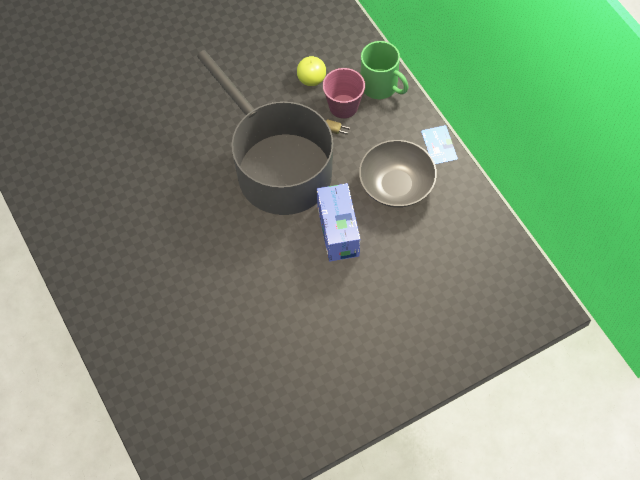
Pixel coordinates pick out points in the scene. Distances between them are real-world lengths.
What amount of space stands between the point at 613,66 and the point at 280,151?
705 millimetres

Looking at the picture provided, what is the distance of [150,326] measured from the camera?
2057 millimetres

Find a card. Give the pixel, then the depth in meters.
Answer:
[439,144], 2.238 meters

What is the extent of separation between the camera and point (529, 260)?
6.926 ft

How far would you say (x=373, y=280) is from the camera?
6.876 feet

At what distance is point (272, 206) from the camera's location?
2139mm

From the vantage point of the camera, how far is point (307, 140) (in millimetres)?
2244

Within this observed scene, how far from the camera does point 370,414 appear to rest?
1970 mm

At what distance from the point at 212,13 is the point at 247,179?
51.4cm

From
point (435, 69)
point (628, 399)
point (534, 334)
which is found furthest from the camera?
point (435, 69)

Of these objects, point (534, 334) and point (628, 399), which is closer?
point (534, 334)

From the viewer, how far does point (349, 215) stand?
208.0 centimetres

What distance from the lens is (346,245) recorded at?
2067 millimetres

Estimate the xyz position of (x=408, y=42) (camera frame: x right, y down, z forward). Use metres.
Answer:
(0.258, -0.576, 3.134)

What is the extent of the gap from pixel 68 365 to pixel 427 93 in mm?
1293

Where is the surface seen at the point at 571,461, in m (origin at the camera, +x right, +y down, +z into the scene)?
(0.624, 0.549, 2.663)

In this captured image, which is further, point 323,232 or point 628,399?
point 628,399

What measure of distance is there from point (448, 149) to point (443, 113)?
0.929 metres

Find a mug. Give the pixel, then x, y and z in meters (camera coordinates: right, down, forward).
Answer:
[381,61], at (0.132, -0.383, 2.302)
